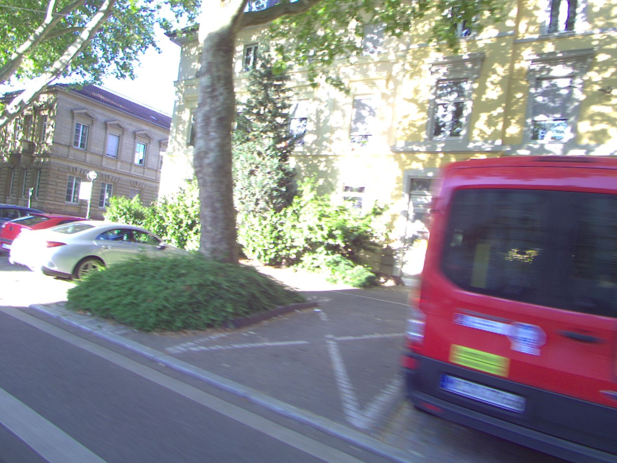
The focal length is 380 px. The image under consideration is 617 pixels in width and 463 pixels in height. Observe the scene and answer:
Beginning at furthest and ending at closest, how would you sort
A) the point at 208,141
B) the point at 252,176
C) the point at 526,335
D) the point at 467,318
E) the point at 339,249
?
the point at 252,176
the point at 339,249
the point at 208,141
the point at 467,318
the point at 526,335

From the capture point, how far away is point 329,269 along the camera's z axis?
1420 cm

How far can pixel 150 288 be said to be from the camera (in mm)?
5995

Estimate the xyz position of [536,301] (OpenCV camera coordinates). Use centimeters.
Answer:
(168, 50, 289)

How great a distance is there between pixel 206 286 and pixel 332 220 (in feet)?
24.5

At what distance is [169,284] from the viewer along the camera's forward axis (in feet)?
20.7

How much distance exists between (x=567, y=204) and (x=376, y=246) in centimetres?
1333

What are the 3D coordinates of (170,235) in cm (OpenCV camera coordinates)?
(-632, 19, 1708)

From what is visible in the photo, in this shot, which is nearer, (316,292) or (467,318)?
(467,318)

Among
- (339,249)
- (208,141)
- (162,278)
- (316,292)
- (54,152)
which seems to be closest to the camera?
(162,278)

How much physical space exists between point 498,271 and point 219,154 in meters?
5.57

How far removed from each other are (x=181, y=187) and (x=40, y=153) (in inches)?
729

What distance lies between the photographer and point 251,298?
6851 mm

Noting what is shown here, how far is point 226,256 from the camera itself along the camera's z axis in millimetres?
7367

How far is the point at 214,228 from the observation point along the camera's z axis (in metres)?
7.33

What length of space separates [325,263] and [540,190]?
38.0 ft

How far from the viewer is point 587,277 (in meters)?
2.80

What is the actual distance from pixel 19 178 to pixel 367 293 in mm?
32132

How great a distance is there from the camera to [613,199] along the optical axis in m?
2.83

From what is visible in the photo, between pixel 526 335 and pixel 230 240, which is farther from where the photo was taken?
pixel 230 240

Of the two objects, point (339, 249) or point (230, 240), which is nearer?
point (230, 240)

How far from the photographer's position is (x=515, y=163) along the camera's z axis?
3119 mm

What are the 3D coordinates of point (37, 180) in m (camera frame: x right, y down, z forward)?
(-21.79, -3.96, 29.68)
